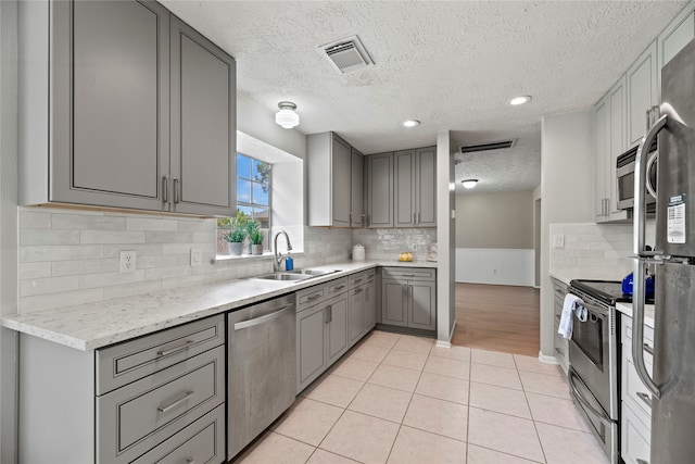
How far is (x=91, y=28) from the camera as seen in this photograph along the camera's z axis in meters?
1.23

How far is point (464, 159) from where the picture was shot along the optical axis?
15.1ft

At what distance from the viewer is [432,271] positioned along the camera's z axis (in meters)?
3.53

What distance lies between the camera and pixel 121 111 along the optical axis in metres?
1.33

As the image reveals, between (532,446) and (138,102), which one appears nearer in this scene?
(138,102)

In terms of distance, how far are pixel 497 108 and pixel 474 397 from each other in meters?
2.48

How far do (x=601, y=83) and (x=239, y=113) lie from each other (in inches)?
111

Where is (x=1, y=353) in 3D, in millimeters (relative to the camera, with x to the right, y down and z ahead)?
(-1420, 500, 1218)

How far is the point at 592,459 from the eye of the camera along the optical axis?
165 cm

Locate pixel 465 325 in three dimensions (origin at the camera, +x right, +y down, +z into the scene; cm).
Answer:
(166, 132, 418)

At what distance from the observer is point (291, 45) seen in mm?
1805

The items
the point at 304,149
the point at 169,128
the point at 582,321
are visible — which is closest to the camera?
the point at 169,128

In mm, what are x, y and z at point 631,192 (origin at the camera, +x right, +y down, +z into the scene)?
(1828, -252, 1909)

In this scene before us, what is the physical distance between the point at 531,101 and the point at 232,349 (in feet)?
9.83

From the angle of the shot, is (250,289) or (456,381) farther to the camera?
(456,381)

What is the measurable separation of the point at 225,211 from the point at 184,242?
1.29 feet

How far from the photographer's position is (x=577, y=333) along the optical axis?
202cm

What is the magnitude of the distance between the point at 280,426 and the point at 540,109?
11.0 ft

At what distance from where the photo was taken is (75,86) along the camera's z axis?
1.18 metres

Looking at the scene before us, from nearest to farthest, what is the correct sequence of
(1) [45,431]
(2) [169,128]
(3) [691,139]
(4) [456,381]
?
(3) [691,139] → (1) [45,431] → (2) [169,128] → (4) [456,381]

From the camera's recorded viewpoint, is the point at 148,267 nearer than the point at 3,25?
No

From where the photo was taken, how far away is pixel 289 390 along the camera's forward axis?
204 centimetres

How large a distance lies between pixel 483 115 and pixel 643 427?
256cm
